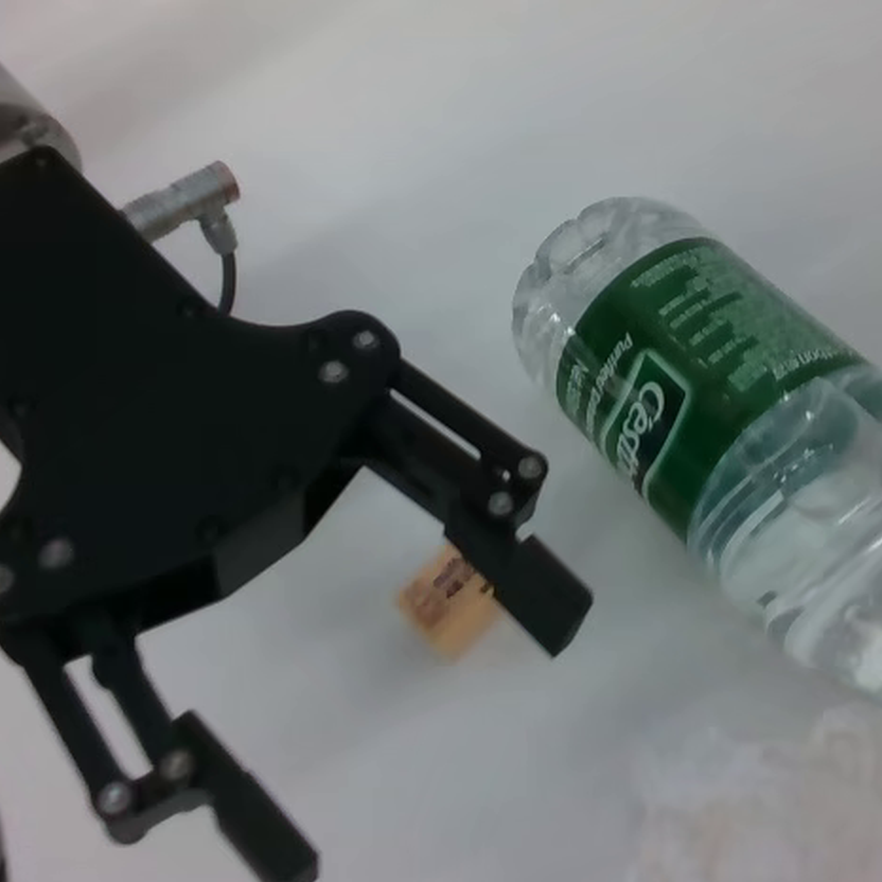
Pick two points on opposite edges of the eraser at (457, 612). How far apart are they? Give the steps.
Actual span ≈ 2.3 cm
Opposite edges: (418, 573), (479, 635)
Apparent span = √((479 − 418)² + (635 − 573)²) = 87 px
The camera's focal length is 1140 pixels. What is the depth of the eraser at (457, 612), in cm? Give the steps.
Distance from the camera = focal length × actual span ÷ apparent span = 1140 × 2.3 ÷ 87 = 30.1 cm
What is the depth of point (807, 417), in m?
0.238
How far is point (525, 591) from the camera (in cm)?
20.4
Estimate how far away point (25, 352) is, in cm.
19.4
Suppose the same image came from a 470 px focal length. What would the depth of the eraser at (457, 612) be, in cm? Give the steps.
Distance from the camera = focal length × actual span ÷ apparent span = 470 × 2.3 ÷ 87 = 12.4 cm
